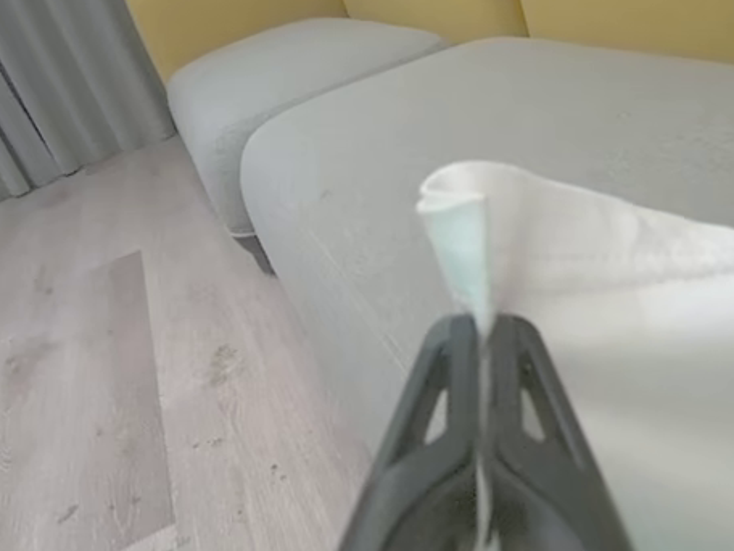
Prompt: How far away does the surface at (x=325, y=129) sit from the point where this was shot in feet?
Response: 3.7 feet.

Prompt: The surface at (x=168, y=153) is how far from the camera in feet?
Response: 9.8 feet.

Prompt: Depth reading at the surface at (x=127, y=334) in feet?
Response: 5.4 feet.

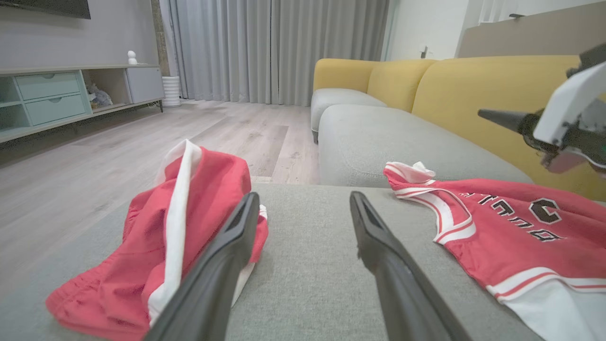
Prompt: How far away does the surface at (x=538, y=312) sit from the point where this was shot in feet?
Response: 0.6 feet.

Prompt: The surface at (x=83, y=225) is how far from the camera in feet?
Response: 2.7 feet.

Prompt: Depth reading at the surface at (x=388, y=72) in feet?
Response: 6.4 feet.

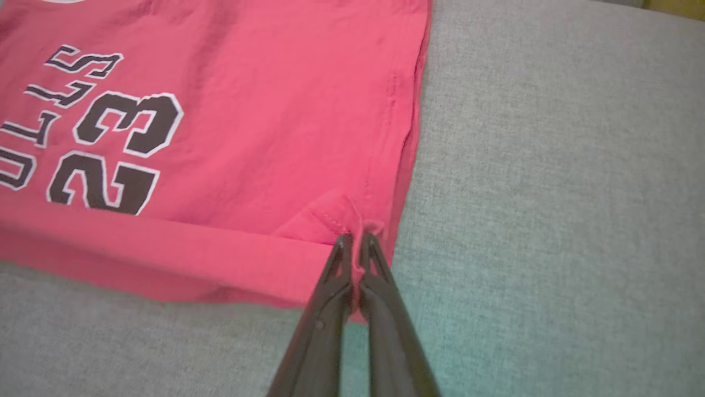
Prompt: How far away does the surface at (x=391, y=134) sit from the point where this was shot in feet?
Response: 0.5 feet.

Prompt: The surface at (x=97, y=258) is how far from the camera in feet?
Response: 0.5 feet.

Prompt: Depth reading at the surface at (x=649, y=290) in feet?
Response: 0.4 feet.

